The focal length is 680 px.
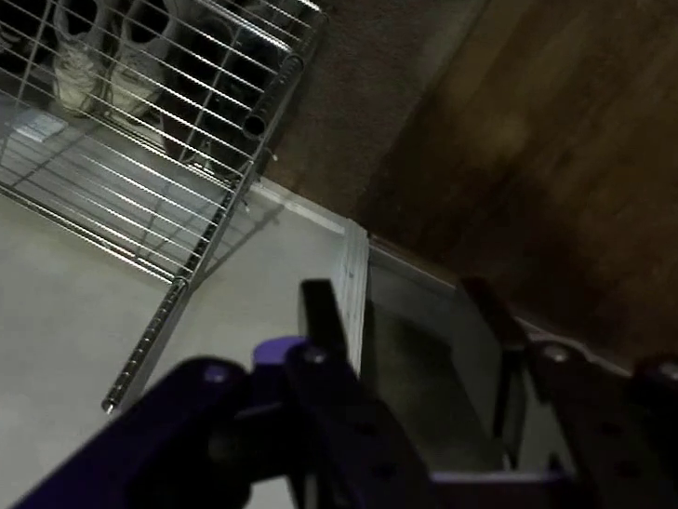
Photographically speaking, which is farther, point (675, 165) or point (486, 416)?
point (675, 165)

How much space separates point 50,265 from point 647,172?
1.085 meters

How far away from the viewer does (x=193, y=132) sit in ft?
3.738

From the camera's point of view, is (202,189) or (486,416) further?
(202,189)

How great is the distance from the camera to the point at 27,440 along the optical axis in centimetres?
71.3

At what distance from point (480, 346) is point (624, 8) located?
1232 mm

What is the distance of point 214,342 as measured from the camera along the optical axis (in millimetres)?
981

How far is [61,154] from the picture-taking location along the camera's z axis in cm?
115.3

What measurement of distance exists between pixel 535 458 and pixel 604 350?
156.0cm

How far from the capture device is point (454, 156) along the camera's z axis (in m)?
1.376

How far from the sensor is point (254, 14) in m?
1.177

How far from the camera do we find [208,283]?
1081mm

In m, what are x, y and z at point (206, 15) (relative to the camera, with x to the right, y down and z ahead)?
(-0.211, -0.378, 1.070)

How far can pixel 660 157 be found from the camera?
1.336 m

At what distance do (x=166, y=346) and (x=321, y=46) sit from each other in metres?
0.655

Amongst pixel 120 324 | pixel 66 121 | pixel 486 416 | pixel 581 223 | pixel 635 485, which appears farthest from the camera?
pixel 581 223

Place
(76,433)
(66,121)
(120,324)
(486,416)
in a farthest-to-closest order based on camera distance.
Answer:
(66,121) > (120,324) > (76,433) > (486,416)

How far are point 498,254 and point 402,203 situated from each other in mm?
233

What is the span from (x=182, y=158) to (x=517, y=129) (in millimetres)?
637

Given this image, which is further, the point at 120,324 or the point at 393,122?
the point at 393,122

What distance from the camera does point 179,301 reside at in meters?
0.992

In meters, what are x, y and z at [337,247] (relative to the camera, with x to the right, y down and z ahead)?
(-0.006, -0.013, 1.355)

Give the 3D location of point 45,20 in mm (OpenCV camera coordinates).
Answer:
(-445, -354, 1003)
